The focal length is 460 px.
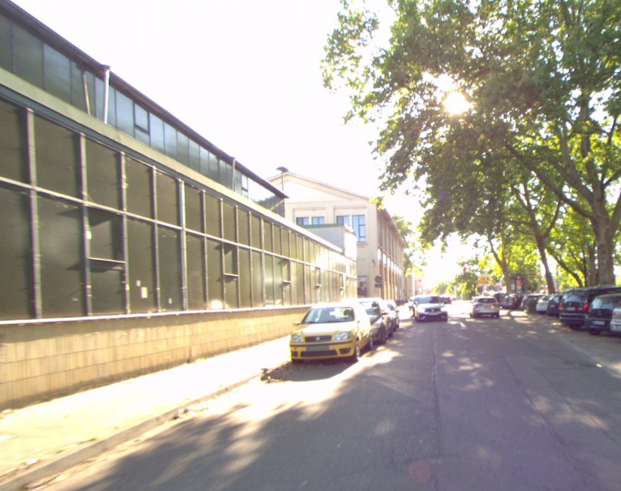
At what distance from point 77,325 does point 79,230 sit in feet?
5.13

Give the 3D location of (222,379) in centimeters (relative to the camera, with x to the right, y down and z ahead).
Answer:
(-164, 275, 973)

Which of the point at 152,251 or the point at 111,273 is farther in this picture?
the point at 152,251

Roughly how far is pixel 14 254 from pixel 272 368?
533 centimetres

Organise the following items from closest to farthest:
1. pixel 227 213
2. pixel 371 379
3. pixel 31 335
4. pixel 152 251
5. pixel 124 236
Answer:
pixel 31 335 → pixel 371 379 → pixel 124 236 → pixel 152 251 → pixel 227 213

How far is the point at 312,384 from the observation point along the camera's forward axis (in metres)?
9.17

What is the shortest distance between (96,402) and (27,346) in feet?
4.46

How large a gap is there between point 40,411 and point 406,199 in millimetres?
16858

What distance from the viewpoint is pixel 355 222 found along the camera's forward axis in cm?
4668

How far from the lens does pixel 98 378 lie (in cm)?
869

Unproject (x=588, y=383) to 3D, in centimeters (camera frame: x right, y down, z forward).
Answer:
(524, 257, 740)

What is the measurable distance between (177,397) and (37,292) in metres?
2.48

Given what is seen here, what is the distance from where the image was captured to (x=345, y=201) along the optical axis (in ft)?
154

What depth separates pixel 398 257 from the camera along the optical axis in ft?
240

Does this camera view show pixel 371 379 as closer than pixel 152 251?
Yes

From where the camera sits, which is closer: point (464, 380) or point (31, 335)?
point (31, 335)

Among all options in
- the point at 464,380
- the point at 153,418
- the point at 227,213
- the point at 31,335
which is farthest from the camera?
the point at 227,213

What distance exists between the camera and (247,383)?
944 centimetres

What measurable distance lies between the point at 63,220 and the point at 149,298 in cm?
243

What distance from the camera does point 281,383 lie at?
961 cm

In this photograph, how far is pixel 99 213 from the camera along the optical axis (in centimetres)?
936

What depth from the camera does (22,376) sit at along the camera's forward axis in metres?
7.41

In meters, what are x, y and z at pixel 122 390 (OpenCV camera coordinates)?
(-3.15, 2.63, 8.99)
